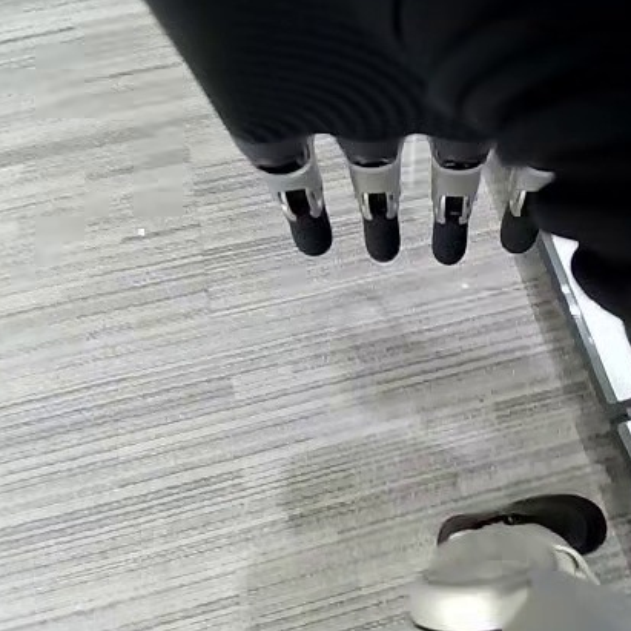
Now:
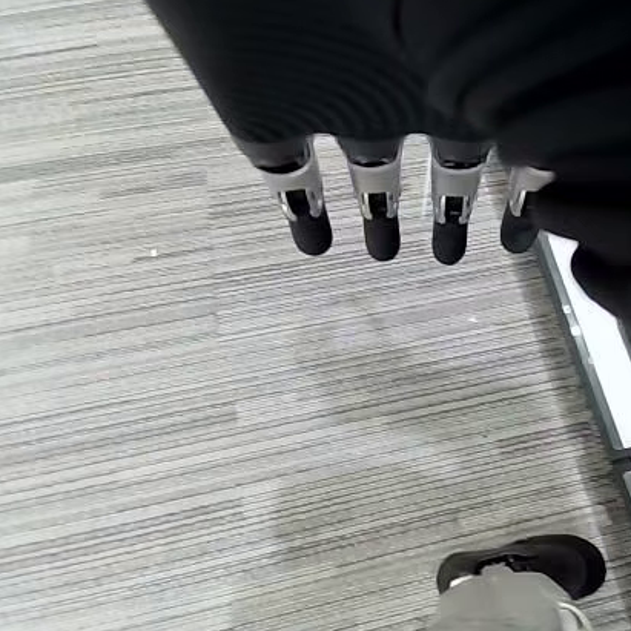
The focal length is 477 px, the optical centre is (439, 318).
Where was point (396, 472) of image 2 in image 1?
[394, 439]
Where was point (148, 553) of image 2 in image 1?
[151, 526]
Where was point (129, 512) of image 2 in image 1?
[131, 486]
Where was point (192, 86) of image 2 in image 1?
[170, 65]
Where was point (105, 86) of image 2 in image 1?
[84, 67]
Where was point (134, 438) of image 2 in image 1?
[132, 415]
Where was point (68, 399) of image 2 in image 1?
[65, 381]
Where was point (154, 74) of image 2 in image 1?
[131, 54]
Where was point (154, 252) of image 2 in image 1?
[142, 232]
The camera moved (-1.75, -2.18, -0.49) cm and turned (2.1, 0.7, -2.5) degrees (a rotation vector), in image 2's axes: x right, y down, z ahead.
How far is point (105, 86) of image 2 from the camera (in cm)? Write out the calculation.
Match in image 1: (84, 67)
Lens distortion: small
Without the rotation = (84, 67) rotated by (-2.1, -0.7, 2.5) degrees = (93, 72)
Shift in y = 72 - 86 = -14 px
Pixels from centre = 72 - 318 = -246 px
Depth = (focal length * move down - pixels from centre * move ahead) / shift = (477 * (-2.18) - (-246) * (-0.49)) / (-14) = (-1039.86 - 120.54) / (-14) = -1160.4 / (-14) = 82.9 cm
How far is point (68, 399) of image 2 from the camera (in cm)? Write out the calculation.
Match in image 1: (65, 381)
Lens distortion: small
Without the rotation = (65, 381) rotated by (-2.1, -0.7, 2.5) degrees = (51, 383)
Shift in x = 51 - 68 = -17 px
Pixels from centre = 51 - 439 = -388 px
Depth = (focal length * move right - pixels from centre * move ahead) / shift = (477 * (-1.75) - (-388) * (-0.49)) / (-17) = (-834.75 - 190.12) / (-17) = -1024.87 / (-17) = 60.3 cm
